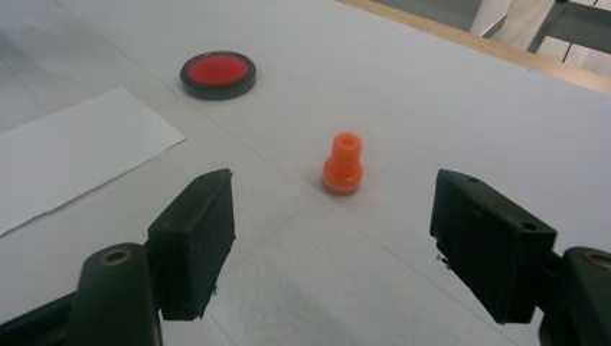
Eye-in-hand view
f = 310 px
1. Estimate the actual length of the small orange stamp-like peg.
41 mm
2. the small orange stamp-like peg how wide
25 mm
